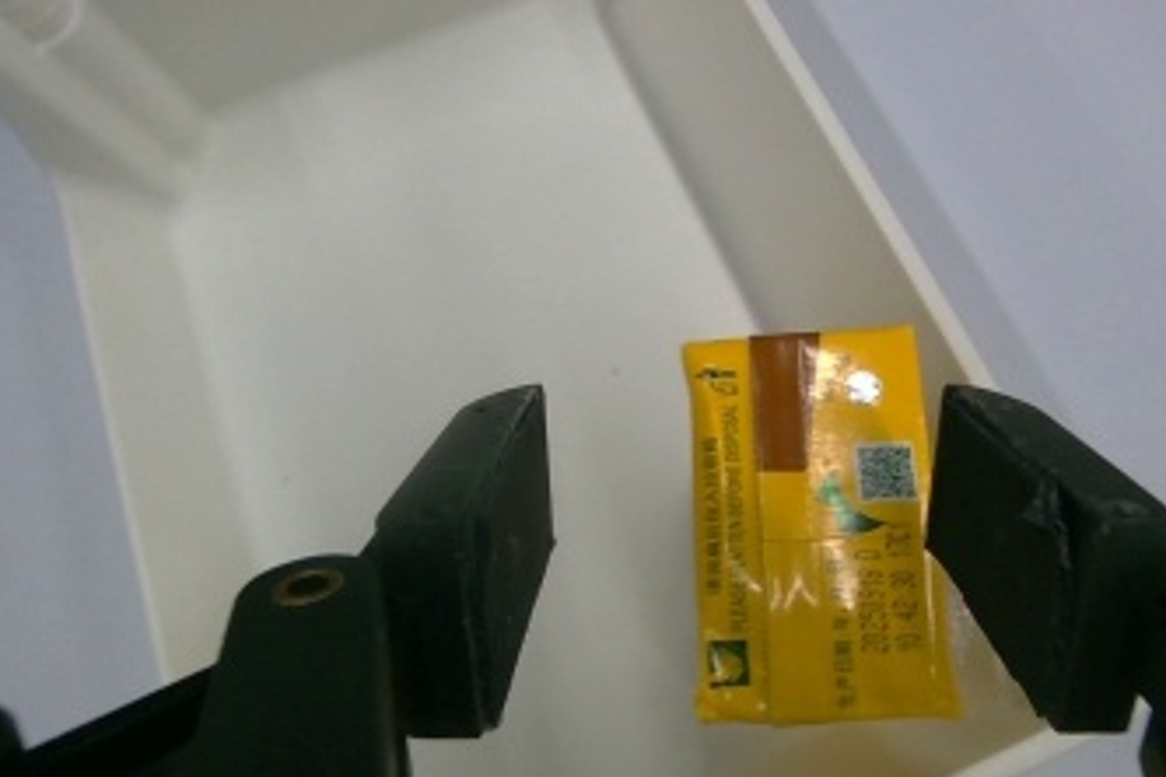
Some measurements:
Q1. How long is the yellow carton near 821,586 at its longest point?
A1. 2.4 inches

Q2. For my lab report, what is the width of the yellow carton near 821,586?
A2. 1.4 inches

